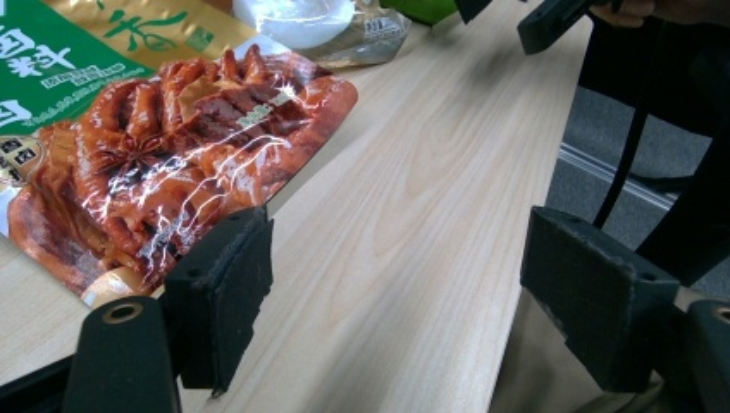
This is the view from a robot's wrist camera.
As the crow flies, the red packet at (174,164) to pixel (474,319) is 6.0 inches.
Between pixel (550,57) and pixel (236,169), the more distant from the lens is pixel (550,57).
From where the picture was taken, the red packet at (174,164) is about 6.7 inches away.
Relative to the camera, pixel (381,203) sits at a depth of 7.7 inches.
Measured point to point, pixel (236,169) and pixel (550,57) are 11.3 inches apart.
